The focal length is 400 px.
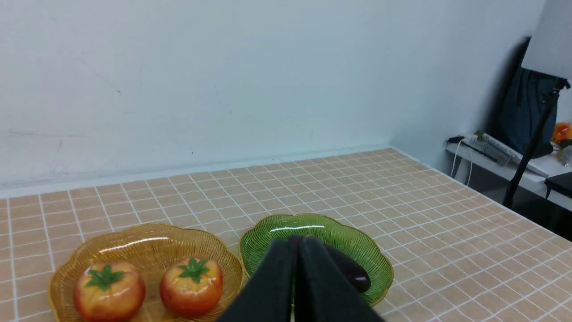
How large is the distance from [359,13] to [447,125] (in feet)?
2.152

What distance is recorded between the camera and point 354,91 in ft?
3.742

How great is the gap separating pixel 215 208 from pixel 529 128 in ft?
4.167

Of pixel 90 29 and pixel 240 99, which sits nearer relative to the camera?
pixel 90 29

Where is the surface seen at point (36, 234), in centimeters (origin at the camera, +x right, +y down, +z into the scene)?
(-40.8, 11.1, 65.8)

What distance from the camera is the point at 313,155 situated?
1163mm

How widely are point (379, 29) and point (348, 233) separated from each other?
0.608 metres

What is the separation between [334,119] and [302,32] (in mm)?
283

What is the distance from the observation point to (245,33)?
0.868 meters

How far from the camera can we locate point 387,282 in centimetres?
65.5

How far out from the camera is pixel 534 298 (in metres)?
0.746

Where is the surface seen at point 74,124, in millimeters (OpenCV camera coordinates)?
(-404, -78, 769)

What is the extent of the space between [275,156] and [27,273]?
632mm

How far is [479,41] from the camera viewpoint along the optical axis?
53.45 inches

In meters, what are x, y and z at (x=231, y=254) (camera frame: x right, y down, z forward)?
(-0.088, 0.138, 0.631)

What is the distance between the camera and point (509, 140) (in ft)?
5.165

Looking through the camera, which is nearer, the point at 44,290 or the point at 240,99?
the point at 44,290

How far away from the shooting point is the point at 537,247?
929 mm

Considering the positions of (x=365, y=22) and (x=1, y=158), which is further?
(x=365, y=22)

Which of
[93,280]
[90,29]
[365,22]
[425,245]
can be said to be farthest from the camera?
[365,22]

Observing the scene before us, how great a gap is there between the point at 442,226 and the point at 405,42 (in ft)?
1.800

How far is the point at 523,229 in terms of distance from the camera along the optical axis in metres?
0.999

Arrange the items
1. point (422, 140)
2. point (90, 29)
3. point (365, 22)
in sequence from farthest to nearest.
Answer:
point (422, 140), point (365, 22), point (90, 29)
